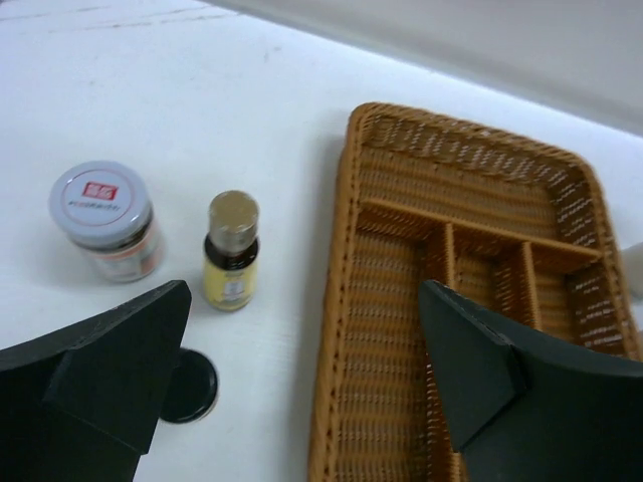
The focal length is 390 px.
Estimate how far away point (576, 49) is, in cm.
51.0
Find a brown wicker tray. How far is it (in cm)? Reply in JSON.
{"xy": [492, 213], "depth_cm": 44.9}
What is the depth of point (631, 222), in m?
0.51
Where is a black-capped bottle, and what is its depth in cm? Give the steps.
Pixel: (231, 246)
Edge pixels: (205, 251), (257, 251)
Apparent size = 257 - 205 = 52 px
Physical size ≈ 3.3 cm
Depth = focal length × physical size / apparent size = 390 × 3.3 / 52 = 24.8 cm
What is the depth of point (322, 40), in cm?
51.6
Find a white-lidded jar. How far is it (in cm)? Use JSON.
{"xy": [98, 201], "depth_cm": 26.6}
